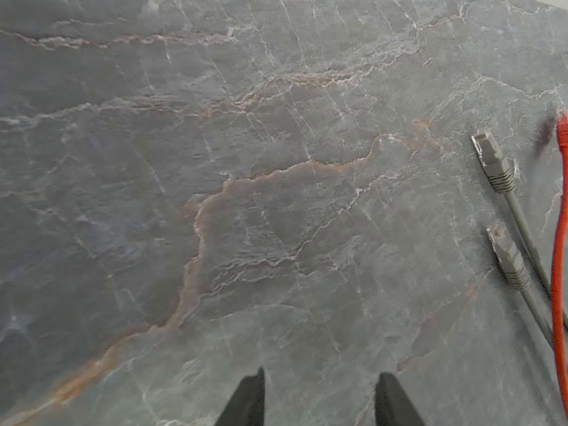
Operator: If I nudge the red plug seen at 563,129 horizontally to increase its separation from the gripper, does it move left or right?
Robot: right
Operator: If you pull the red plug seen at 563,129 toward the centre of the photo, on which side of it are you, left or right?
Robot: left
